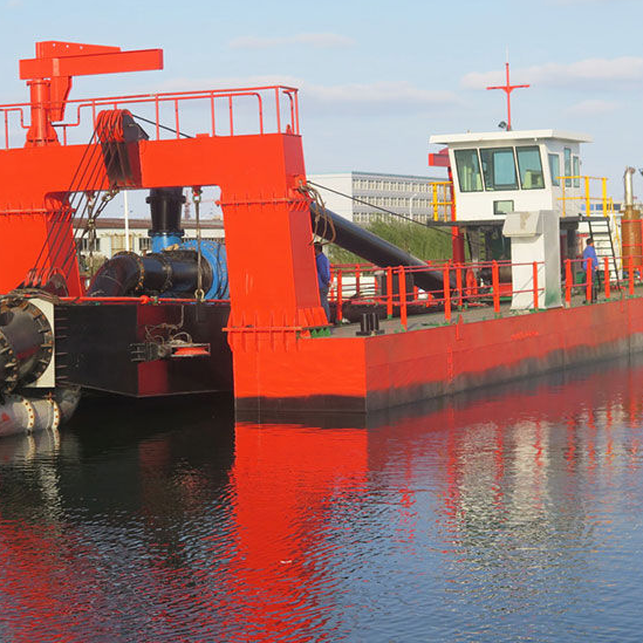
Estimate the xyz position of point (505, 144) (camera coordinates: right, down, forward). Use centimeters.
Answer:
(453, -435, 3185)

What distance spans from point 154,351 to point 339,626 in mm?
11303

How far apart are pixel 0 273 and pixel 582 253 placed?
16.9 meters

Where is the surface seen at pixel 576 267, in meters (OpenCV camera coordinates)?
(6.48, -1.37, 32.82)

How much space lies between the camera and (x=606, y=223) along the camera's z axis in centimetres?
3499

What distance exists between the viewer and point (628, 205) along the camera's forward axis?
3640 cm

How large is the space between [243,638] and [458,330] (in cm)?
1425

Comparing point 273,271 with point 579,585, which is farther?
point 273,271

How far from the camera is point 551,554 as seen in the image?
12258 millimetres

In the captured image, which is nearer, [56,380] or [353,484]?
[353,484]

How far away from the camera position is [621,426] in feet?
66.2

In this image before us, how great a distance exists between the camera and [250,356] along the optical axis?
2074cm

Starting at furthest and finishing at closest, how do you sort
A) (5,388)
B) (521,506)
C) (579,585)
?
(5,388) > (521,506) > (579,585)

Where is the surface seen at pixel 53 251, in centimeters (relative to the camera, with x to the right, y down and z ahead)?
(-476, -125, 2293)

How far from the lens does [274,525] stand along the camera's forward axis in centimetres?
1366

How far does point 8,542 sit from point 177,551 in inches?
71.7

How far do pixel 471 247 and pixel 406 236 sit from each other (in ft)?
77.7

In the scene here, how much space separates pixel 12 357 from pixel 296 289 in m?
4.51

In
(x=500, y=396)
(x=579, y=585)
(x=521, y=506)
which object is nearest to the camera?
(x=579, y=585)

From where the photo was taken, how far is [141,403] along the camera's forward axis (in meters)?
24.0

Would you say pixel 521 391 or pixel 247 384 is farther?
pixel 521 391

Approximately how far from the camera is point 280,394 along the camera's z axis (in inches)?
811

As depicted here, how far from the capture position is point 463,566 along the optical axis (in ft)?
39.1
